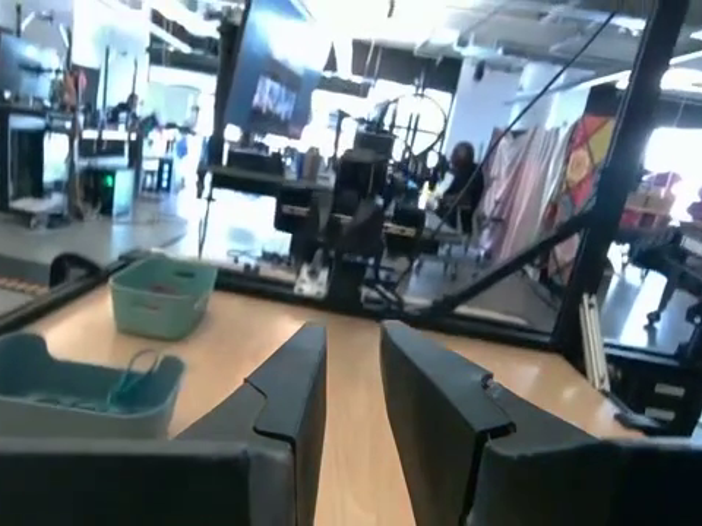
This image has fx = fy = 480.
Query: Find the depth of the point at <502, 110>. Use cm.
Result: It's 475.3 cm away.
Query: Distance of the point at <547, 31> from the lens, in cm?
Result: 449.5 cm or so.
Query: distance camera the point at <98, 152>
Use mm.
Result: About 4378 mm from the camera.
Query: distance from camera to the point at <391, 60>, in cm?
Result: I'd estimate 458.3 cm.
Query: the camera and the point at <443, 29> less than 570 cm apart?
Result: Yes
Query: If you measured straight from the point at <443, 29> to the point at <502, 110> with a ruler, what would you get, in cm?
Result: Roughly 94.8 cm.
